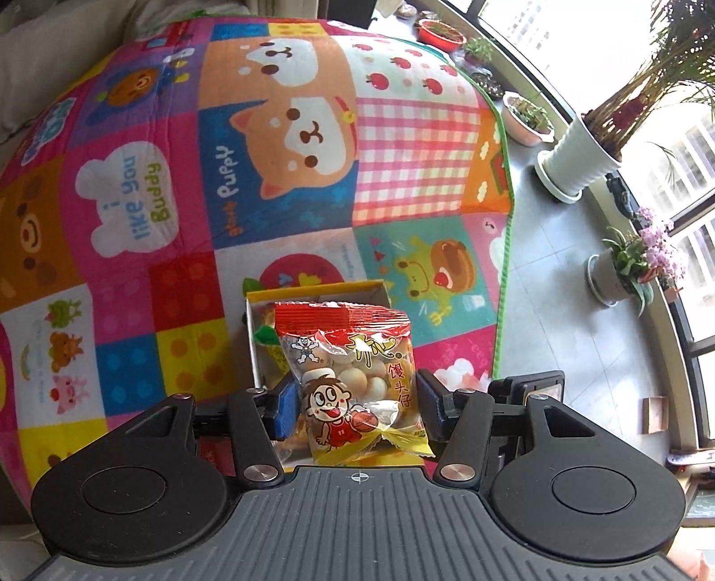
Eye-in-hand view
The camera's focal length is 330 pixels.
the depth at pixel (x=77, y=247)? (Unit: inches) Somewhere near 12.4in.
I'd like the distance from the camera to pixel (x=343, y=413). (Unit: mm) That's 122mm.
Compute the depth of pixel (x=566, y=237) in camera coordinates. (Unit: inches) Maybe 54.8in.
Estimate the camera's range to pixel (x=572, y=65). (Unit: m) It's 1.377m away.
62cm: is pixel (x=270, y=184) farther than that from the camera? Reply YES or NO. NO
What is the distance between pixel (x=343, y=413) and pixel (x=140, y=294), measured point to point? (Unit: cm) Roughly 39.3cm in a straight line.
